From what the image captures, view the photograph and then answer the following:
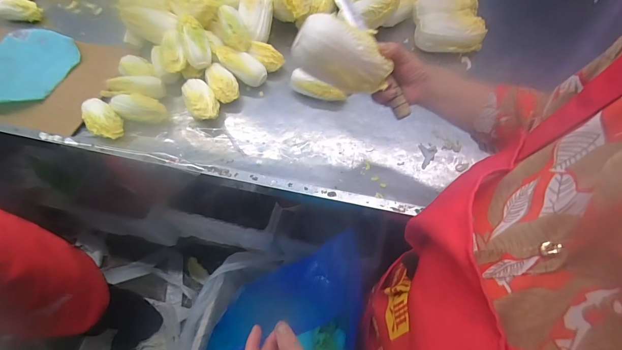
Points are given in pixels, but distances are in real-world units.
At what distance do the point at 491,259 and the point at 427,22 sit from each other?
62.0cm

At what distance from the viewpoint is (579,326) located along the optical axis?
0.544 ft

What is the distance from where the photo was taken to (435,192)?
55.1cm

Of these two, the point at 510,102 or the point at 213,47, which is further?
the point at 213,47

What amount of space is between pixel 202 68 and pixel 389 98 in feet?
1.35

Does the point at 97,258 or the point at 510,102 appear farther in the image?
the point at 97,258

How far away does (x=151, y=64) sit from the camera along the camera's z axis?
2.286ft

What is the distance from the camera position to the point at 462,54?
716 millimetres

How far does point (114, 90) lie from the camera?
0.67 meters

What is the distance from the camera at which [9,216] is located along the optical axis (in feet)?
1.86

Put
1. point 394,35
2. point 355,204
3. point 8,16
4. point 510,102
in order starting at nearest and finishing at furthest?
1. point 510,102
2. point 355,204
3. point 394,35
4. point 8,16

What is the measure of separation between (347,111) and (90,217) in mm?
909

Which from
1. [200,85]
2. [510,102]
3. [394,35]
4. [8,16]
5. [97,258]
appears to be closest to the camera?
[510,102]

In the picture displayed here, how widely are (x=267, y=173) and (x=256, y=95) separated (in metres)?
0.20

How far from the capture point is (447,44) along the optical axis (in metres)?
0.69

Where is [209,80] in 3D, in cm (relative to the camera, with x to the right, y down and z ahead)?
(-21.0, -19.4, 67.0)

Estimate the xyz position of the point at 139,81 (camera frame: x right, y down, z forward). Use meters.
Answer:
(-0.351, -0.192, 0.666)

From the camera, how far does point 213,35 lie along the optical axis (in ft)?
2.37

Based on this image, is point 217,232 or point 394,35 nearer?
point 394,35

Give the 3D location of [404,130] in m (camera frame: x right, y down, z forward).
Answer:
(0.185, -0.088, 0.641)

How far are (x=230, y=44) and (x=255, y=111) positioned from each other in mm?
149

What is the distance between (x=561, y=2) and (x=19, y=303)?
1.36m

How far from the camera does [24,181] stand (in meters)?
1.12
